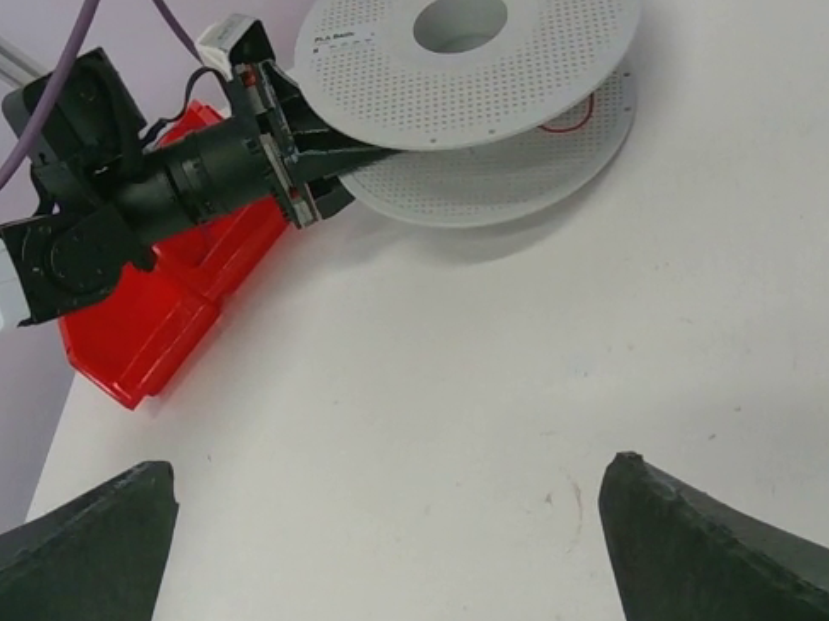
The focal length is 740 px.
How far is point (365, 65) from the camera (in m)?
0.423
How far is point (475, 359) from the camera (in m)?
0.450
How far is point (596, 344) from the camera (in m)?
0.399
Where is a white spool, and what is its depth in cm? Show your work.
Pixel: (448, 55)
Edges: (297, 60), (620, 60)
Size in the image = 620 - 297 = 323 px
Real size ~ 18.6 cm
Distance = focal length * real size / size in the image = 740 * 18.6 / 323 = 42.6 cm
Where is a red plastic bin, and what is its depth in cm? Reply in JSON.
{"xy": [133, 336], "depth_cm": 65.5}
